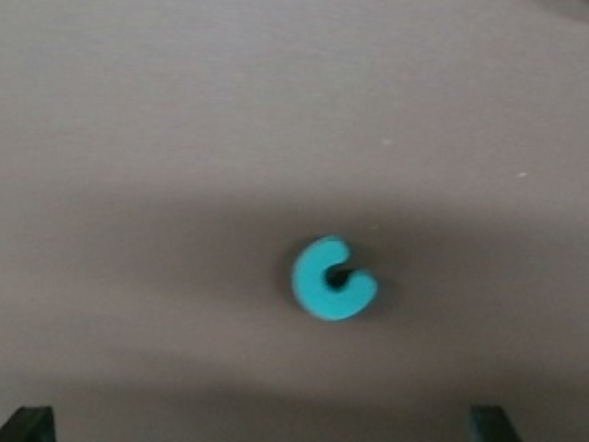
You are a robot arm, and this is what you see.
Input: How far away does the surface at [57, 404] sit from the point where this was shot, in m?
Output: I'd estimate 0.242 m.
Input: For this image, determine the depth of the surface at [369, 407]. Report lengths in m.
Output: About 0.241 m from the camera.
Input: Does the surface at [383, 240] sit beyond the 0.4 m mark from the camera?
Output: No.
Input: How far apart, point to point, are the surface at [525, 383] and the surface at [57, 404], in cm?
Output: It comes to 15.4 cm.
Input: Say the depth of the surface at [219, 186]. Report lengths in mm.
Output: That's 228 mm.
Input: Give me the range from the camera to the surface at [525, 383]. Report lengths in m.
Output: 0.239 m or so.
